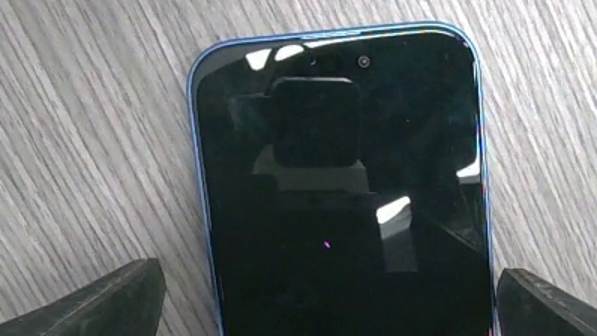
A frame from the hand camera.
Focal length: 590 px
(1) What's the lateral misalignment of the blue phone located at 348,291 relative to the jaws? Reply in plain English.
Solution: Should be 0.6 centimeters to the right.
